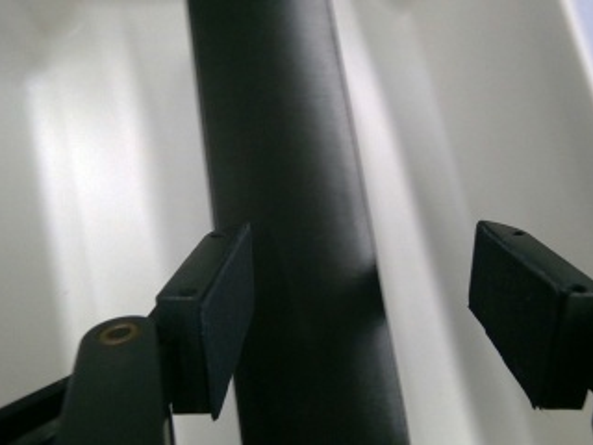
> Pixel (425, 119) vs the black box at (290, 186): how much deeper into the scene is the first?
77 mm.
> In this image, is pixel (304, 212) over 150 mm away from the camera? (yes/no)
No.
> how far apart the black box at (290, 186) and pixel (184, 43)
108 mm.
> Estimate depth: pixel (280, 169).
124 mm.
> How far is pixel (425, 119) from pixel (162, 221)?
135 mm.
